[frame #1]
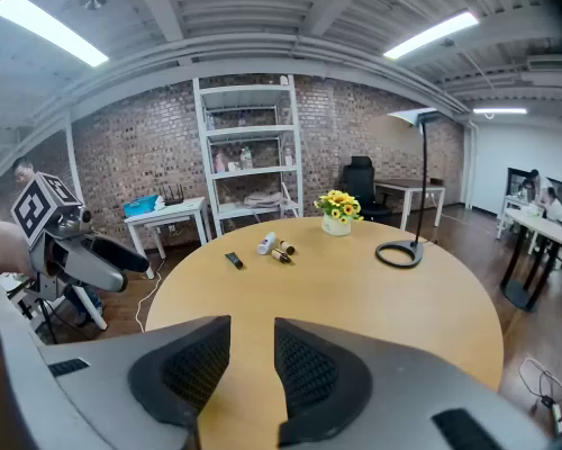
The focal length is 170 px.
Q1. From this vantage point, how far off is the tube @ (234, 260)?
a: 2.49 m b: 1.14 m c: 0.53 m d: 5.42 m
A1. c

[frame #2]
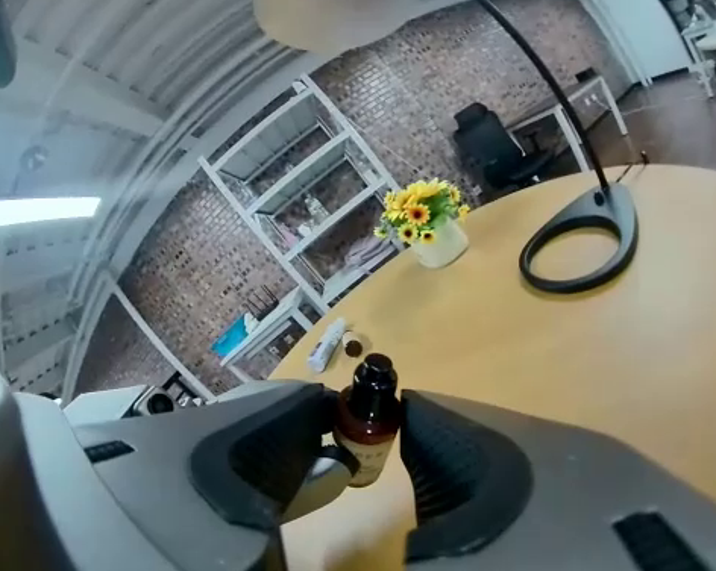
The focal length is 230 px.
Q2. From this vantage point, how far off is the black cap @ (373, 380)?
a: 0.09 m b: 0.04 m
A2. a

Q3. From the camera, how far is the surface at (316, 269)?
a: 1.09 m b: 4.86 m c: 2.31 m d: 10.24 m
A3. c

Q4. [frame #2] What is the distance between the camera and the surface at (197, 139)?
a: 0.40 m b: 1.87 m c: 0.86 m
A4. b

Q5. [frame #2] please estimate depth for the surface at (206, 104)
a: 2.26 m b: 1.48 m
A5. b

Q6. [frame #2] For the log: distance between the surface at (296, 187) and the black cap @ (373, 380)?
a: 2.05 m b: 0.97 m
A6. a

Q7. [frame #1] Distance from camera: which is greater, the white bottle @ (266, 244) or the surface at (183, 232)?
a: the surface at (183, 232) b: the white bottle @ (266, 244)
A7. a

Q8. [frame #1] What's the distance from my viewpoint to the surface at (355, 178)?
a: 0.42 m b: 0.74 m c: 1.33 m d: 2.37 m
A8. d

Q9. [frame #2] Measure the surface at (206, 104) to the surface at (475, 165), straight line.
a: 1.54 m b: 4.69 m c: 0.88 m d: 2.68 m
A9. d

